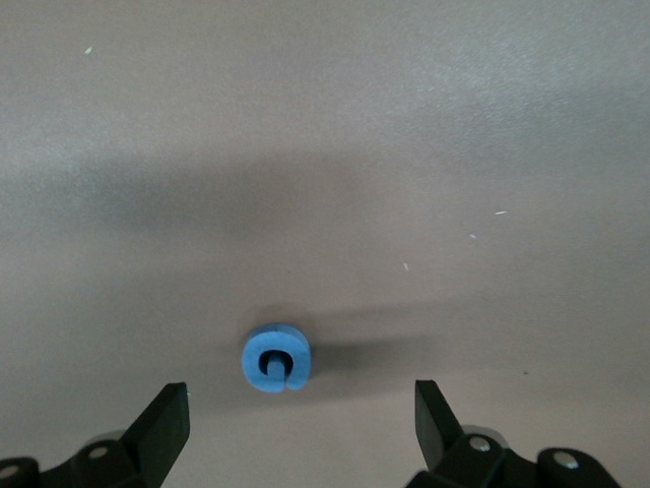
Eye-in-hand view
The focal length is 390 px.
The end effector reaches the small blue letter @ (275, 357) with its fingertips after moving 1.3 cm to the left, 0.6 cm up and 2.0 cm forward.
